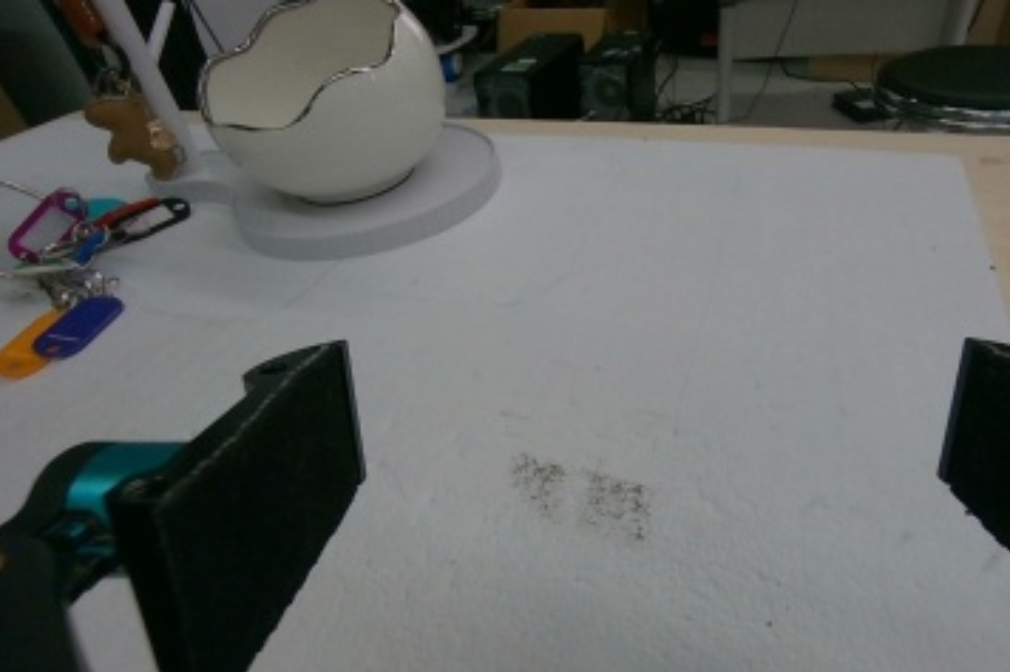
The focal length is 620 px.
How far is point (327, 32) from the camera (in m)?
0.373
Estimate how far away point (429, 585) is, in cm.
18.5
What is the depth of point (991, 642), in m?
0.160
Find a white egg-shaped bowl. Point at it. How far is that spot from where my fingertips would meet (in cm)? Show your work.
Where the fingertips would meet: at (632, 375), depth ≈ 11.2 cm
White egg-shaped bowl: at (322, 97), depth ≈ 30.2 cm
Forward = object depth - fingertip depth = 30.2 - 11.2 = 19.0 cm
Right of the fingertips ≈ -13.8 cm
Down from the fingertips ≈ -12.5 cm
Total distance = sqrt(forward^2 + right^2 + down^2) = sqrt(19.0^2 + (-13.8)^2 + (-12.5)^2) = 26.6 cm
